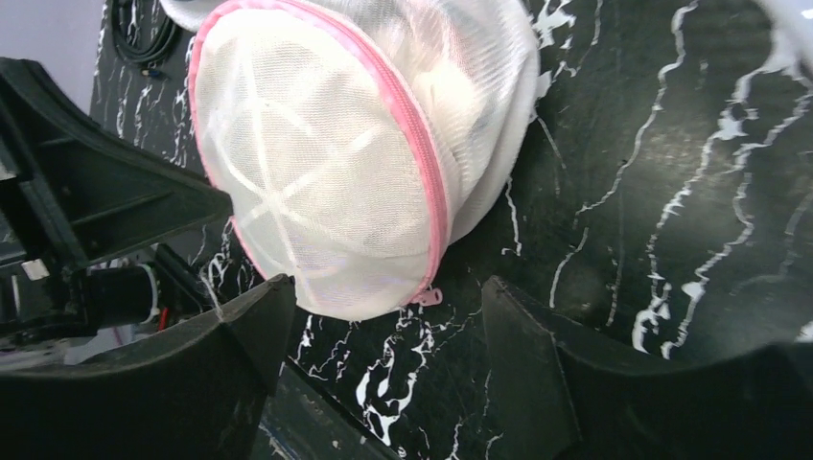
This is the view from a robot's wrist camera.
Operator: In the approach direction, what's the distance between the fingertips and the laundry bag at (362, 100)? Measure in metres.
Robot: About 0.055 m along the axis.
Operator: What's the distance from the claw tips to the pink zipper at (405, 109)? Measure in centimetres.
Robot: That's about 6.3 cm.
